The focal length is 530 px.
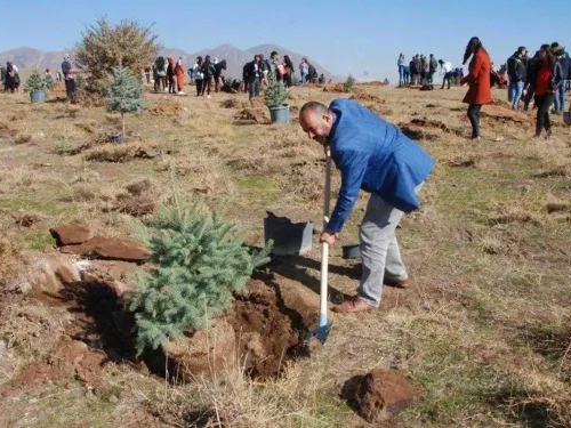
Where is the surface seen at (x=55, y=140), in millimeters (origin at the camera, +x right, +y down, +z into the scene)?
(-5251, -1668, 12028)

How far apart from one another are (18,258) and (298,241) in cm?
244

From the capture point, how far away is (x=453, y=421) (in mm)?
2928

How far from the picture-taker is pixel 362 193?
23.2ft

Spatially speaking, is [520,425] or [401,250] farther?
[401,250]

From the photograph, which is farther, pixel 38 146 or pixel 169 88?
pixel 169 88

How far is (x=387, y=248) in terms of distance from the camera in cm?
408

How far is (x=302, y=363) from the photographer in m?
3.47

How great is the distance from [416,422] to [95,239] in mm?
3523

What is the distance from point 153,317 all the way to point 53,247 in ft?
7.90

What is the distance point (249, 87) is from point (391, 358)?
1597 centimetres

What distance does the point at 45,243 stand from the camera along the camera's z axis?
5.50 metres

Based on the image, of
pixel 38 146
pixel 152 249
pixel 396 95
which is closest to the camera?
pixel 152 249

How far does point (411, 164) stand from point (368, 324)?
1216 mm

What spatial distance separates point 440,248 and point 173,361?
3.02 m

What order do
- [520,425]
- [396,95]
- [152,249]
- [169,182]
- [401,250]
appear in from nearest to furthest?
[520,425]
[152,249]
[401,250]
[169,182]
[396,95]

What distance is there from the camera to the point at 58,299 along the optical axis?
4.16m

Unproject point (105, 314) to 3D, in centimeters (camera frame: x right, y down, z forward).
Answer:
(-138, 77, 404)

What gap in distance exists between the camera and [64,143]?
11.6 m

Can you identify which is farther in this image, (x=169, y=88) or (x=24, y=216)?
(x=169, y=88)

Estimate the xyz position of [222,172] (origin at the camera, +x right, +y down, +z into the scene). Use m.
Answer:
(-0.99, -0.64, 8.26)

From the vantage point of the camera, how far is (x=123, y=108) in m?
11.0

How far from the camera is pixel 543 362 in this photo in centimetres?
337
